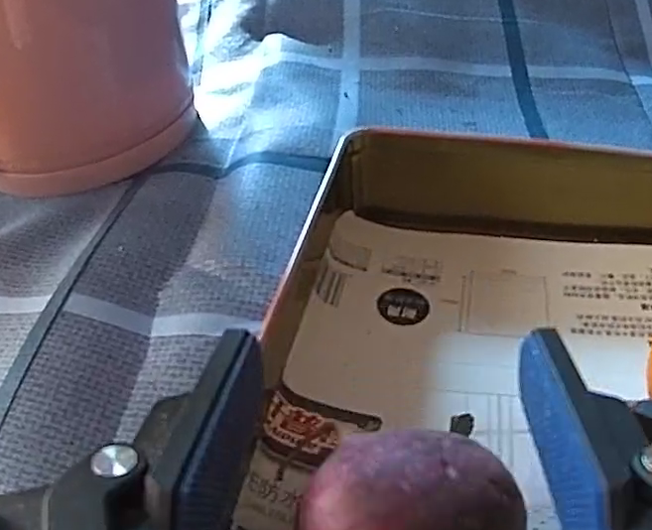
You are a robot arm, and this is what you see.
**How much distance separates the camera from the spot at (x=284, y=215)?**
26.5 cm

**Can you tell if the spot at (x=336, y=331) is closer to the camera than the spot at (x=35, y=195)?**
Yes

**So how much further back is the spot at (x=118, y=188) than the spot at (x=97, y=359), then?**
9.2 cm

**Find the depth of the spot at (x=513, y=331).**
20.8 cm

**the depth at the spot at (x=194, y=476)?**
8.3 cm

